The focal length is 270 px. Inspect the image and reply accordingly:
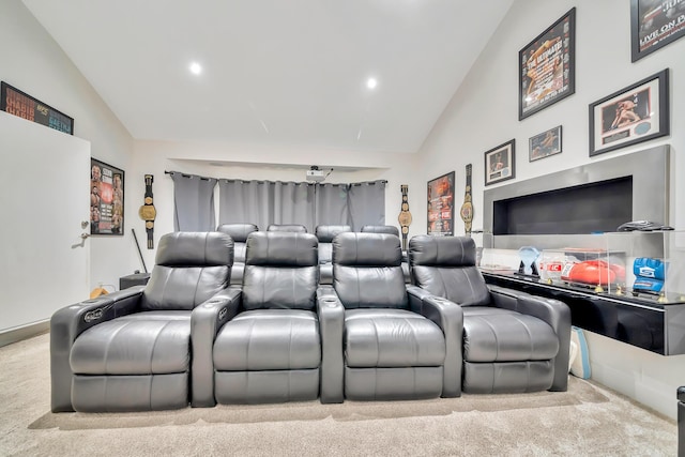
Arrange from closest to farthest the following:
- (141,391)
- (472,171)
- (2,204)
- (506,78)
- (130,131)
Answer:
(141,391) < (2,204) < (506,78) < (472,171) < (130,131)

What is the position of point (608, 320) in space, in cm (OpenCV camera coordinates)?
(151, 52, 151)

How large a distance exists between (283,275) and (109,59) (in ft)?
10.9

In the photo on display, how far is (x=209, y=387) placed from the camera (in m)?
1.45

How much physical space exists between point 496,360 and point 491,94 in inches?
108

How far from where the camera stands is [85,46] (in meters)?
2.89

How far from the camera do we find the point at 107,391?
4.52 ft

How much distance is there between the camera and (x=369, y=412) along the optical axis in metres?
1.46

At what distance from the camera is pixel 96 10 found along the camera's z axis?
103 inches

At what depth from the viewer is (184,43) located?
291 centimetres

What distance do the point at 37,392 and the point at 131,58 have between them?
3309 millimetres

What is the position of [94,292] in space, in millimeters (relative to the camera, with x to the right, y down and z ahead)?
(-3060, 793, 3277)

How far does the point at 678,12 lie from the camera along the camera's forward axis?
1.45 m

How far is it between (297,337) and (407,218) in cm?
377

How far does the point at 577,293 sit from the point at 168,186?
5.23 m

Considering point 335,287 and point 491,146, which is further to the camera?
point 491,146

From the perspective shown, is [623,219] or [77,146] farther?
[77,146]

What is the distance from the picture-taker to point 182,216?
173 inches

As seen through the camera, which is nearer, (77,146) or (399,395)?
(399,395)

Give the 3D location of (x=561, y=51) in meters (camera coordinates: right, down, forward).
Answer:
(1.78, -1.44, 2.16)

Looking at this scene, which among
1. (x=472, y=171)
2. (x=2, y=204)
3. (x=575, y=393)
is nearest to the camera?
(x=575, y=393)

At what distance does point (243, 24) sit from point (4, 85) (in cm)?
217

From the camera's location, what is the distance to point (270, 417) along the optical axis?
1.42m
